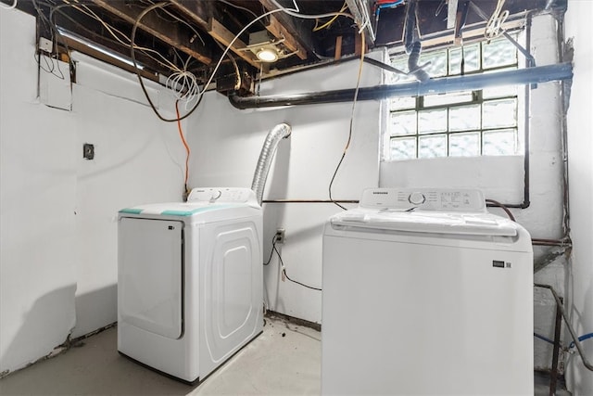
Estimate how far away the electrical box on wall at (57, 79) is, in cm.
167.9
